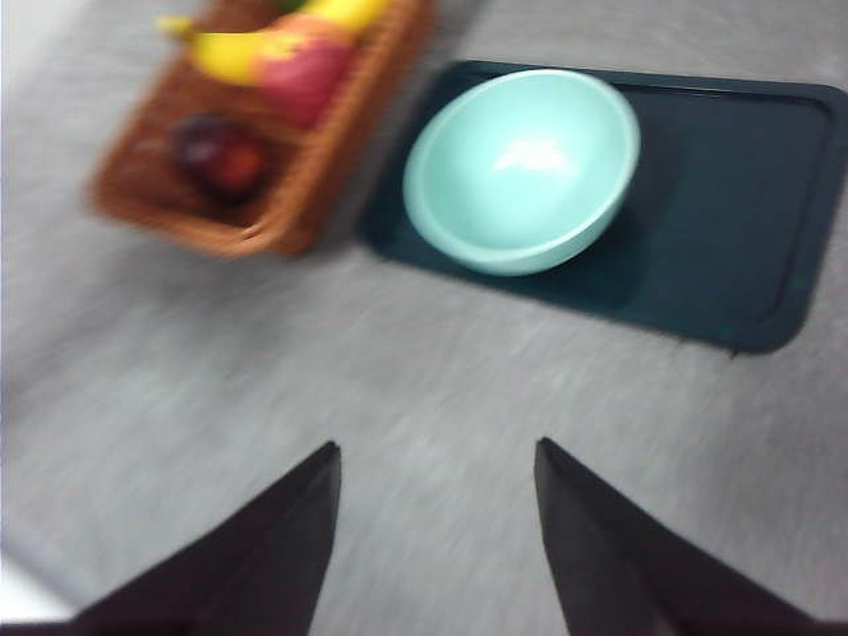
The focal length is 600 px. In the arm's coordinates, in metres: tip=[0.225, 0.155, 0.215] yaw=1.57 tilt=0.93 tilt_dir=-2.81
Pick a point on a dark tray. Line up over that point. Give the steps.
Dark tray: at (710, 252)
Spot straight below the gripper: (598, 561)
Offset right in the picture ≈ 0.077 m
Offset up in the picture ≈ 0.151 m
Picture right, in the arm's axes = (cos(yaw), sin(yaw)) = (cos(1.57), sin(1.57)) = (0.001, 1.000)
Picture up, in the arm's axes = (-sin(yaw), cos(yaw)) = (-1.000, 0.001)
Move = offset right × picture right + offset up × picture up = 0.077 × (0.001, 1.000) + 0.151 × (-1.000, 0.001) = (-0.151, 0.077) m
New position = tip + move = (0.225, 0.155) + (-0.151, 0.077) = (0.074, 0.232) m
Length of the move = √((-0.151)² + 0.077²) = 0.169 m
Lined up already (within 0.02 m)? 0.169 ≥ 0.02, so no
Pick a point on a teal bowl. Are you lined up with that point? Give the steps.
Teal bowl: at (520, 172)
Spot straight below the gripper: (598, 561)
Offset right in the picture ≈ -0.019 m
Offset up in the picture ≈ 0.226 m
Picture right, in the arm's axes = (cos(yaw), sin(yaw)) = (cos(1.57), sin(1.57)) = (0.001, 1.000)
Picture up, in the arm's axes = (-sin(yaw), cos(yaw)) = (-1.000, 0.001)
Move = offset right × picture right + offset up × picture up = -0.019 × (0.001, 1.000) + 0.226 × (-1.000, 0.001) = (-0.226, -0.019) m
New position = tip + move = (0.225, 0.155) + (-0.226, -0.019) = (-0.001, 0.136) m
Length of the move = √((-0.226)² + (-0.019)²) = 0.227 m
Lined up (within 0.02 m)? 0.227 ≥ 0.02, so no
